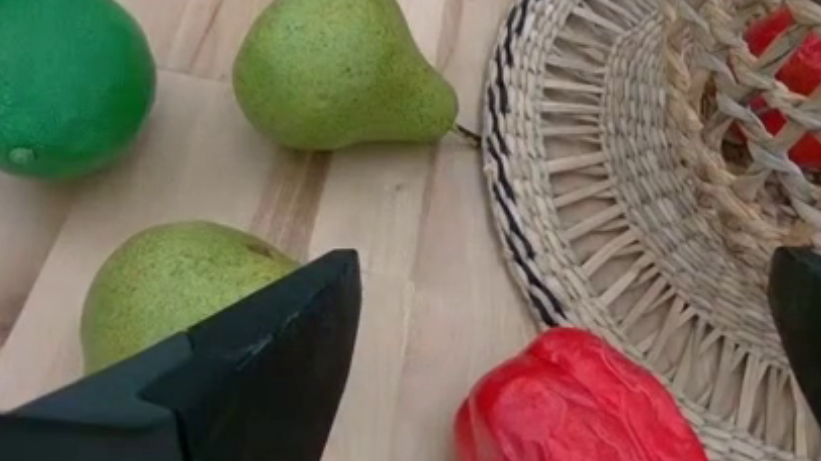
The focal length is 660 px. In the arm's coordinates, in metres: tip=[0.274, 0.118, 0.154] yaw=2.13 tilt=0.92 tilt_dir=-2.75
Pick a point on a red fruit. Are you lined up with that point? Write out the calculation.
Red fruit: at (579, 437)
Going straight down, the gripper lands at: (437, 431)
Offset right in the image ≈ 0.036 m
Offset up in the image ≈ -0.010 m
Image right, in the arm's axes = (cos(yaw), sin(yaw)) = (cos(2.13), sin(2.13)) = (-0.531, 0.848)
Image up, in the arm's axes = (-sin(yaw), cos(yaw)) = (-0.848, -0.531)
Move = offset right × image right + offset up × image up = 0.036 × (-0.531, 0.848) + (-0.010) × (-0.848, -0.531) = (-0.011, 0.036) m
Target = tip + move = (0.274, 0.118) + (-0.011, 0.036) = (0.263, 0.154) m
Length of the move = √((-0.011)² + 0.036²) = 0.038 m
Lined up (within 0.02 m)? 0.038 ≥ 0.02, so no
